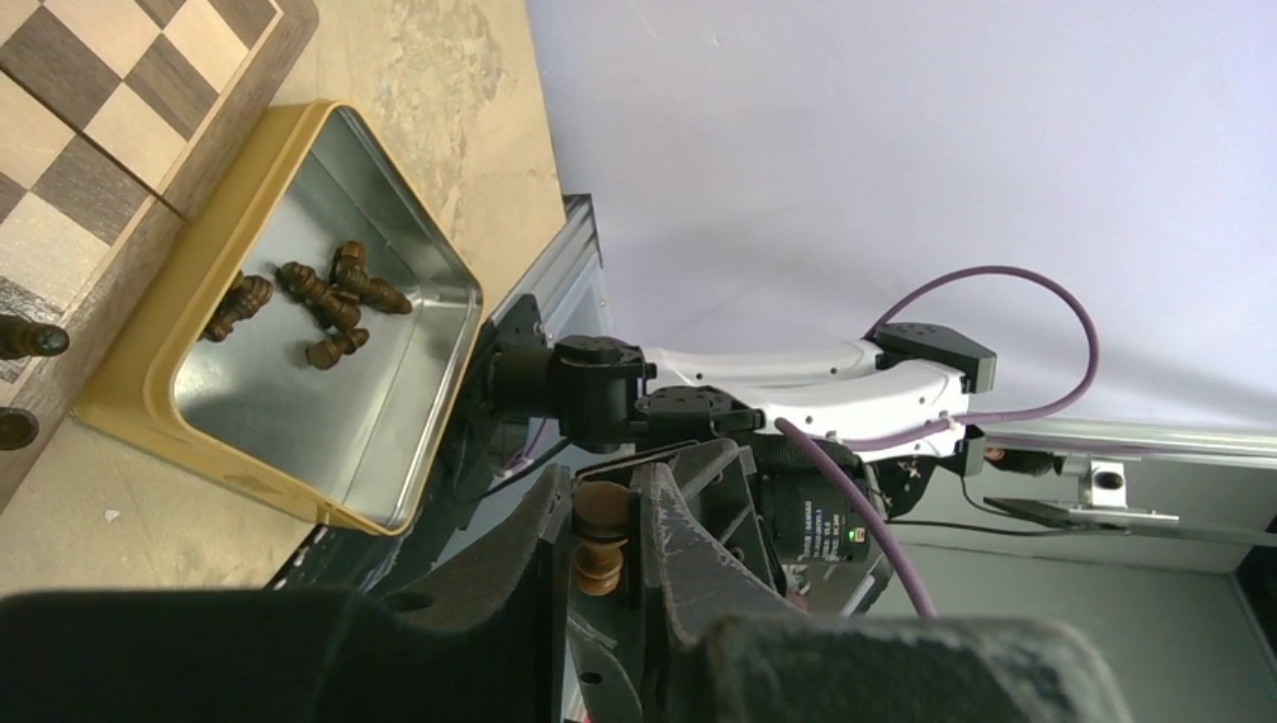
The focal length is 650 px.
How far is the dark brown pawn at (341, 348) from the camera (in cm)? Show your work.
Actual size ≈ 3.9 cm
Opposite edges: (307, 361), (368, 338)
Apparent size = √((368 − 307)² + (361 − 338)²) = 65 px
Distance from the camera = focal length × actual size / apparent size = 650 × 3.9 / 65 = 39.0 cm
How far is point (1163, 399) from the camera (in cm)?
74.5
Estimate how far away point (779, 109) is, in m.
0.667
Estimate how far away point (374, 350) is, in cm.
43.6
